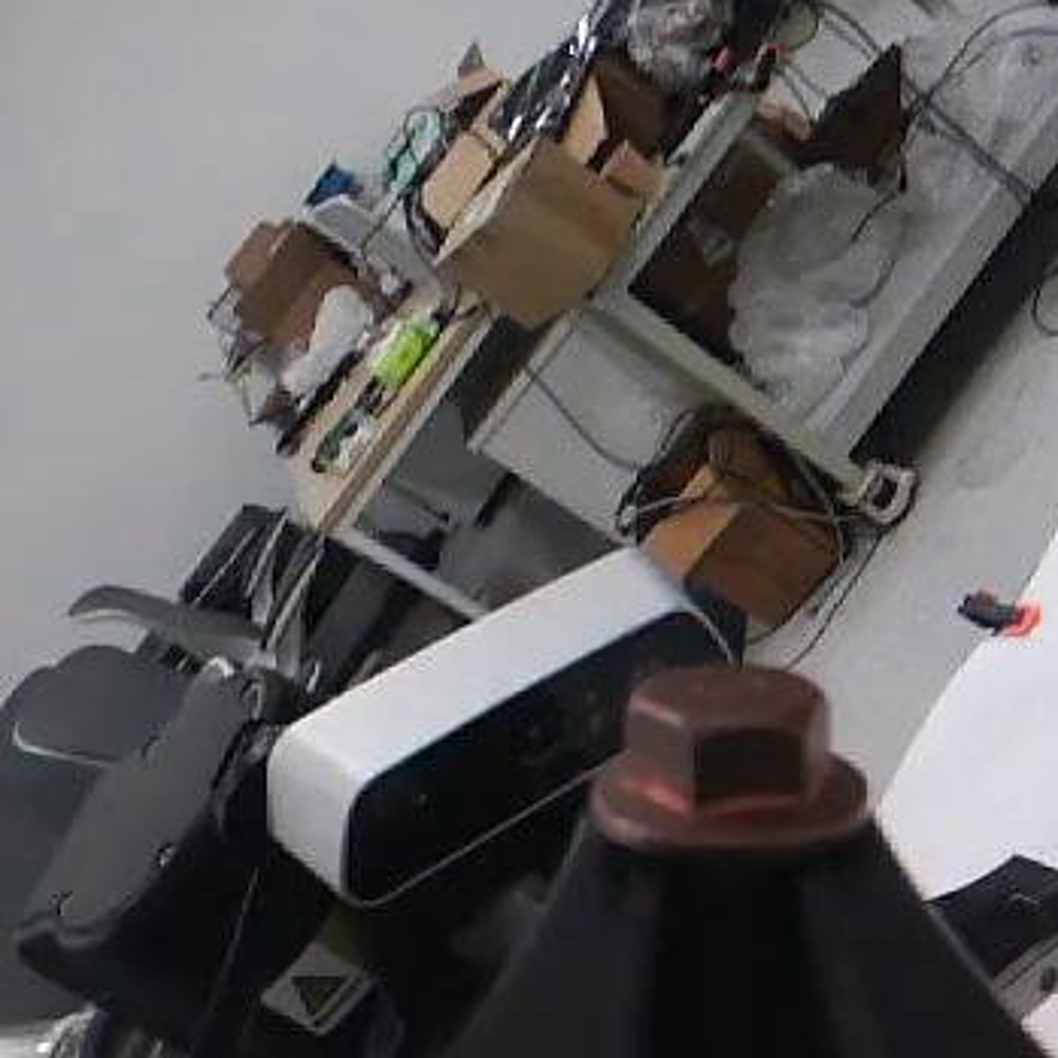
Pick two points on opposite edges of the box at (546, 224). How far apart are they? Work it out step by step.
True span: about 27.3 cm
Edge pixels: (494, 301), (584, 169)
Span in pixels = sqrt((584 - 494)^2 + (301 - 169)^2) = 160 px
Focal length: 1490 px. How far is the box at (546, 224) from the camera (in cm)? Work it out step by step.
Distance = focal length * true span / span in pixels = 1490 * 27.3 / 160 = 254.2 cm
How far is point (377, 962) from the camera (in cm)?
28.0
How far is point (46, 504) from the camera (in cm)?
405.8
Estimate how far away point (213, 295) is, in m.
4.075
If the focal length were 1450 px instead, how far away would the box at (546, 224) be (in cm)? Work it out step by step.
Distance = focal length * true span / span in pixels = 1450 * 27.3 / 160 = 247.4 cm
